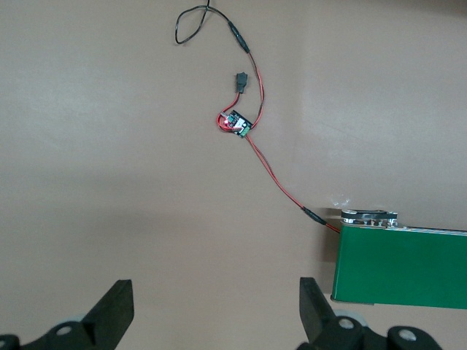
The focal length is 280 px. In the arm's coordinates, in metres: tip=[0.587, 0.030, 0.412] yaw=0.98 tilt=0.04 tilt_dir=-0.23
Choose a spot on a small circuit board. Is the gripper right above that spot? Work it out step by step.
Small circuit board: pixel (236, 123)
Where the gripper would land: (228, 183)
Offset right in the picture ~ 0.019 m
Offset up in the picture ~ 0.120 m
Picture right, in the arm's axes = (cos(yaw), sin(yaw)) = (cos(0.98), sin(0.98)) = (0.557, 0.830)
Picture up, in the arm's axes = (-sin(yaw), cos(yaw)) = (-0.830, 0.557)
Move = offset right * picture right + offset up * picture up = 0.019 * (0.557, 0.830) + 0.120 * (-0.830, 0.557) = (-0.089, 0.083) m
New position = tip + move = (0.587, 0.030) + (-0.089, 0.083) = (0.498, 0.113) m
Length of the move = sqrt((-0.089)**2 + 0.083**2) = 0.122 m
Lined up (within 0.02 m)? 0.122 >= 0.02, so no
